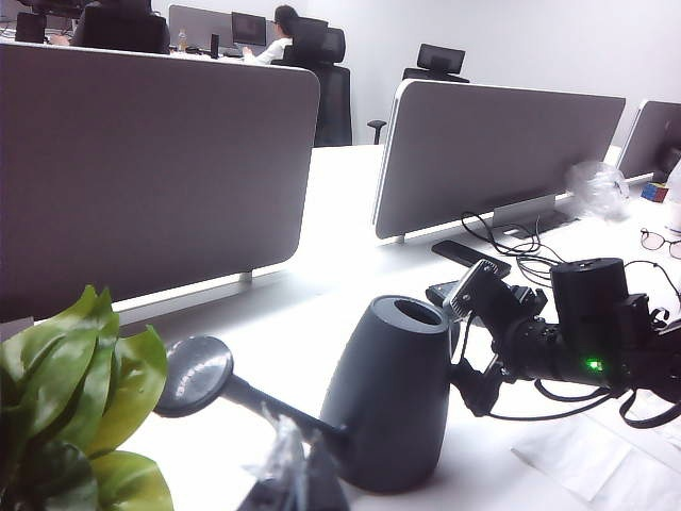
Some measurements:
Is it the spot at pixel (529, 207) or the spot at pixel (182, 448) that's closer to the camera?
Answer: the spot at pixel (182, 448)
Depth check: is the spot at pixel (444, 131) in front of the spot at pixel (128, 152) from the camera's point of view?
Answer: no
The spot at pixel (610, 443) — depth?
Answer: roughly 59.7 centimetres
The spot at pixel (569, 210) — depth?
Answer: roughly 156.1 centimetres
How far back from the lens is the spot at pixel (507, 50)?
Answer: roughly 291.5 centimetres
